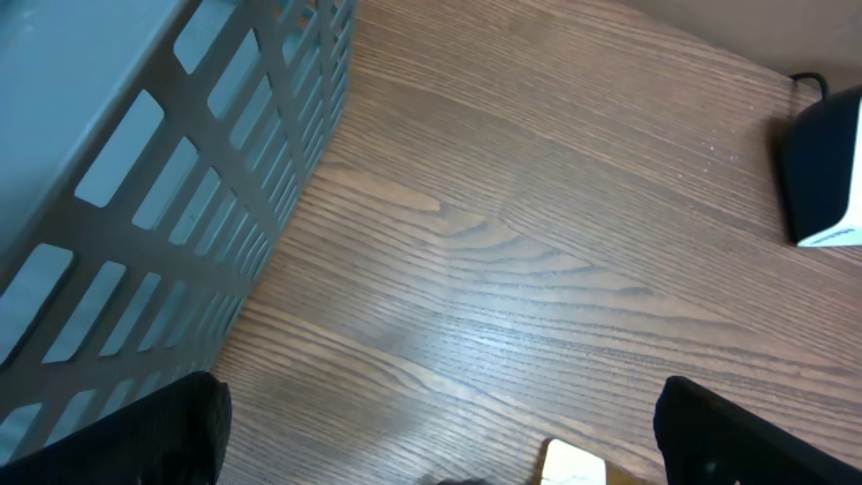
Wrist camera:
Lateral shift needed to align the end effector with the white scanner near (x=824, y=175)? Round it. 12in right
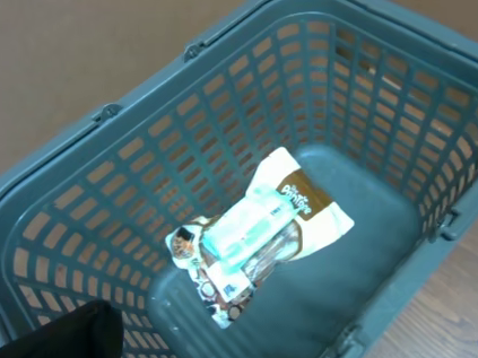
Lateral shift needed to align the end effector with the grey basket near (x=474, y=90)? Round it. 6in right
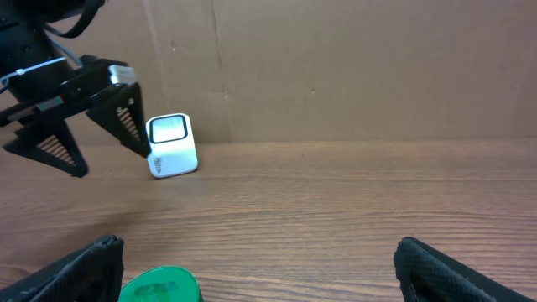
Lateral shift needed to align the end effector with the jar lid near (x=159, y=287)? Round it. 3in left
